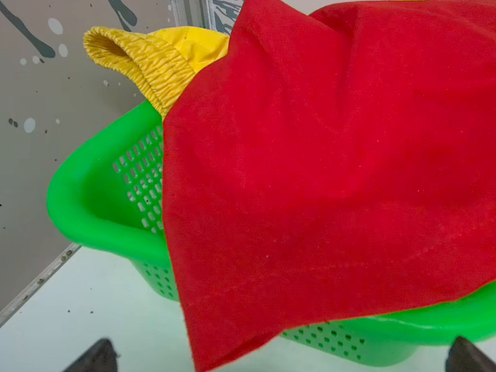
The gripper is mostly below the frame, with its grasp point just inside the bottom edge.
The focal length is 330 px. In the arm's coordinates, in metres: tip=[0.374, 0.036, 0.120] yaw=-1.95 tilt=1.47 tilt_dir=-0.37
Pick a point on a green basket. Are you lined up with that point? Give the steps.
Green basket: at (102, 200)
Spot straight below the gripper: below the picture
Gap right in the picture ≈ -0.114 m
Gap up in the picture ≈ 0.119 m
Picture right, in the arm's axes = (cos(yaw), sin(yaw)) = (cos(-1.95), sin(-1.95)) = (-0.370, -0.929)
Picture up, in the arm's axes = (-sin(yaw), cos(yaw)) = (0.929, -0.370)
Move = gap right × picture right + gap up × picture up = -0.114 × (-0.370, -0.929) + 0.119 × (0.929, -0.370) = (0.153, 0.062) m
New position = tip + move = (0.374, 0.036) + (0.153, 0.062) = (0.527, 0.098) m
Length of the move = √(0.153² + 0.062²) = 0.165 m
Lined up (within 0.02 m)? 0.165 ≥ 0.02, so no
